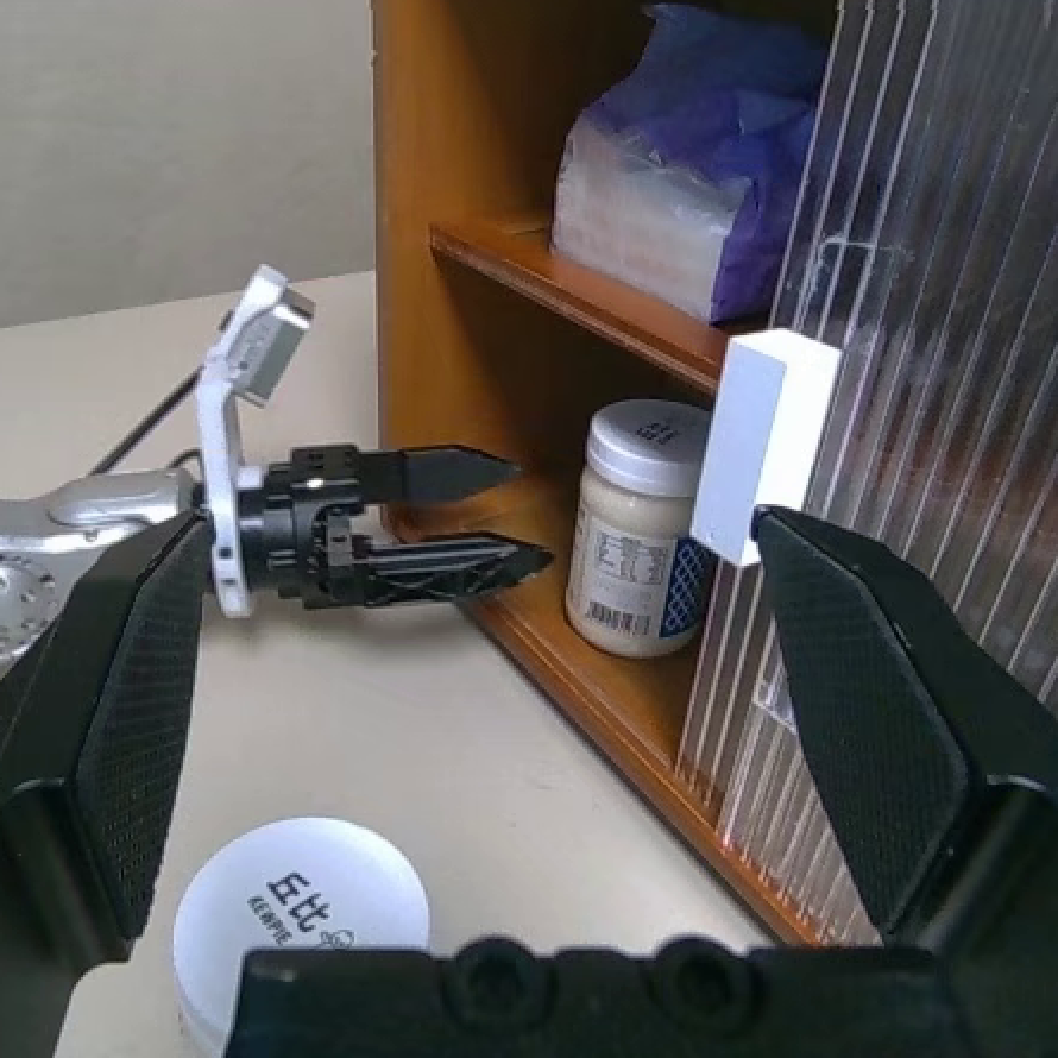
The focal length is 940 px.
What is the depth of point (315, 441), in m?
0.49
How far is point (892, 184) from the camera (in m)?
0.18
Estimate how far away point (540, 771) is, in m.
0.32
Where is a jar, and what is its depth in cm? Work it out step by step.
Location: (640, 576)
Edges: (630, 654), (663, 402)
Apparent size = sqrt((663 - 630)**2 + (654 - 402)**2) = 254 px
Actual size ~ 8.9 cm
Depth = focal length * actual size / apparent size = 940 * 8.9 / 254 = 32.9 cm
